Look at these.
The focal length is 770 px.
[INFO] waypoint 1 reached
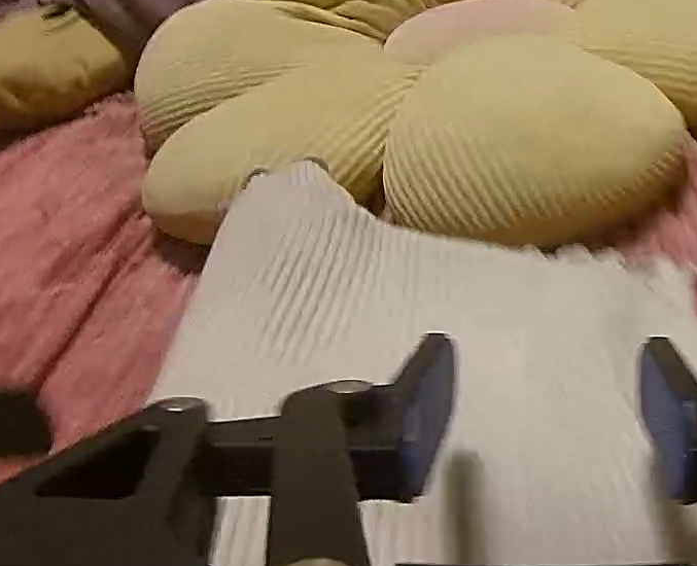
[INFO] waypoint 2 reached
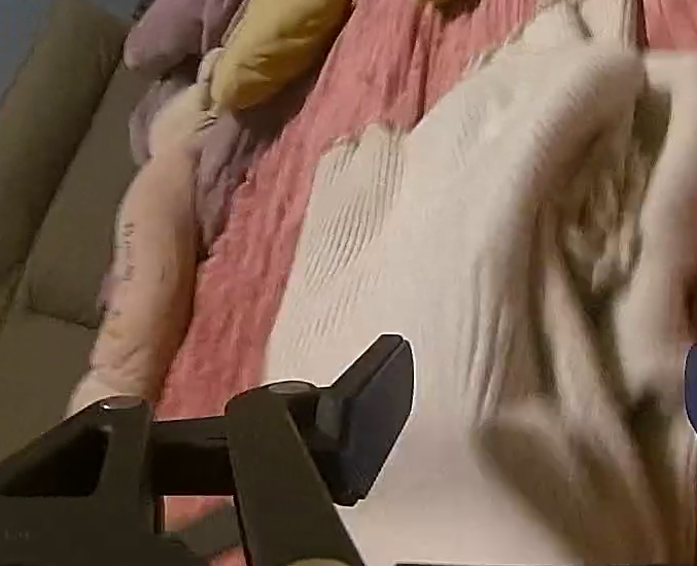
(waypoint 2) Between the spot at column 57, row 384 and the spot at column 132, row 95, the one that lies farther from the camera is the spot at column 132, row 95.
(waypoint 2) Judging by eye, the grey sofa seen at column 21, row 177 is 1762mm from the camera.
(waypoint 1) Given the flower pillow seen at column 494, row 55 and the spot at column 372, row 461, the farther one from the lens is the flower pillow seen at column 494, row 55.
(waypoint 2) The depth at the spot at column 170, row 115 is 1202mm.
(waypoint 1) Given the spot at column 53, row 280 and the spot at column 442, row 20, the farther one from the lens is the spot at column 442, row 20.
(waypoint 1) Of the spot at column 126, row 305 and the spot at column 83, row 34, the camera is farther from the spot at column 83, row 34.
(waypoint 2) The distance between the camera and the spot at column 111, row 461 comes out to 82mm.
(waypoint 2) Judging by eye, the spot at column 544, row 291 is 202mm from the camera.
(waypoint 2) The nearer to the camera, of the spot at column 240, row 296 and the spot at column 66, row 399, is the spot at column 240, row 296.
